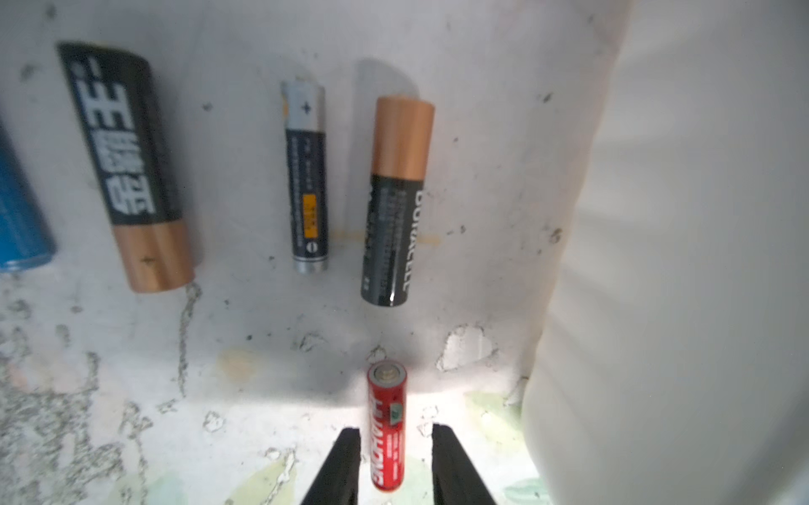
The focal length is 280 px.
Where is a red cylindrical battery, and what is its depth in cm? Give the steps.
Pixel: (386, 374)
Edge pixels: (370, 425), (404, 425)
Span in pixels = 404 − 370 = 34 px
Actual span ≈ 1.2 cm
Depth = focal length × actual span / span in pixels = 280 × 1.2 / 34 = 9.9 cm
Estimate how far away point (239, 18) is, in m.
0.062
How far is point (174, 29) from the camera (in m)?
0.061
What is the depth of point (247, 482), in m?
0.112
